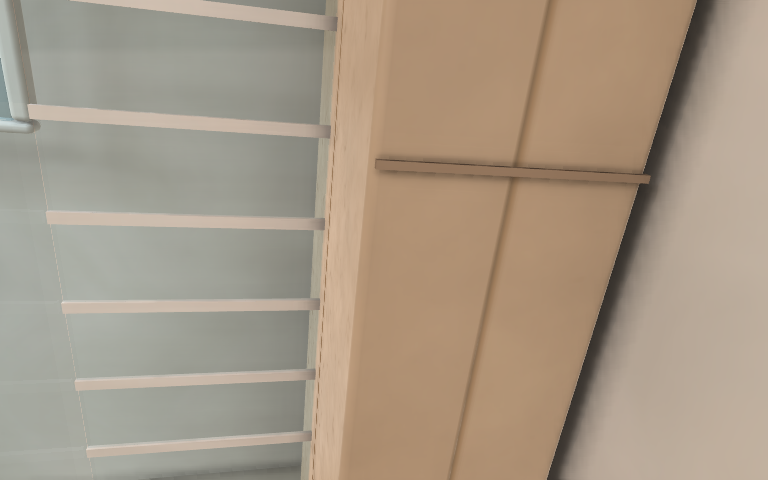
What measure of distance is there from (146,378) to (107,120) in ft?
1.404

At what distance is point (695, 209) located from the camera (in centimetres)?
44.5

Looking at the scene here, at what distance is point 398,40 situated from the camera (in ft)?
1.249

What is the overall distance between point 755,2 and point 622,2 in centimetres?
10.3

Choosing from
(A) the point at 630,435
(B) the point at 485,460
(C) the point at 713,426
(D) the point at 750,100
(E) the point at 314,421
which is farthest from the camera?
(E) the point at 314,421

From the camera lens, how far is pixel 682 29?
0.425 m

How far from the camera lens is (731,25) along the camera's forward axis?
0.413 meters

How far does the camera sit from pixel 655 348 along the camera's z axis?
488mm

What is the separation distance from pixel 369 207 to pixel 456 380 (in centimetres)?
22.9

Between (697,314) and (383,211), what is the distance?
0.303m

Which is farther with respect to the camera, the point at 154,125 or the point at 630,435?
the point at 154,125

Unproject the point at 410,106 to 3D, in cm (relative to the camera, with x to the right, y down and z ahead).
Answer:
(2.2, -11.2, 40.3)

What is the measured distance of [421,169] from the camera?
0.422 metres

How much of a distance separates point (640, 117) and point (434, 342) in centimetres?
29.6

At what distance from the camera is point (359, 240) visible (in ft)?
1.499

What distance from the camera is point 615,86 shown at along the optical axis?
17.05 inches

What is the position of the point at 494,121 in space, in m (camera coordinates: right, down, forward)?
(0.097, -0.104, 0.423)

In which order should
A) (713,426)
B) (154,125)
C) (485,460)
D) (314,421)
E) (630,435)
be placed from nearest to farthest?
(713,426), (630,435), (485,460), (154,125), (314,421)

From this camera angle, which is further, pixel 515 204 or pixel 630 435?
pixel 630 435

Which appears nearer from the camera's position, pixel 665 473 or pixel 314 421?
pixel 665 473

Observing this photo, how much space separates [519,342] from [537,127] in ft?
0.768

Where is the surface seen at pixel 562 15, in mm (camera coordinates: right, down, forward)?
(148, -186, 399)

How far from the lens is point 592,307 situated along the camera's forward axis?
530mm
